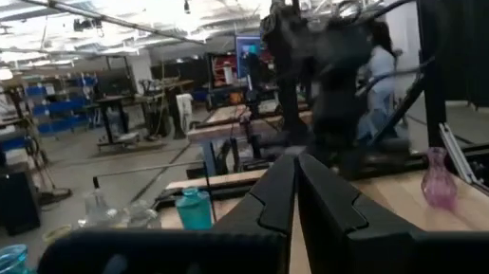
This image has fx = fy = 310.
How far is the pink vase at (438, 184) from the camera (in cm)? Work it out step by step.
Actual size ≈ 11.2 cm
Edge pixels: (438, 148), (438, 207)
Apparent size = 207 - 148 = 59 px
Distance = focal length × actual size / apparent size = 310 × 11.2 / 59 = 58.8 cm
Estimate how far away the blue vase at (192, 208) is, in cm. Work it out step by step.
Actual size ≈ 6.4 cm
Edge pixels: (178, 209), (210, 207)
Apparent size = √((210 - 178)² + (209 - 207)²) = 32 px
Distance = focal length × actual size / apparent size = 310 × 6.4 / 32 = 62.0 cm
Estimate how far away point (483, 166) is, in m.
0.761
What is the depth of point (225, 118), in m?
2.093
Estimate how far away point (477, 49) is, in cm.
384.5
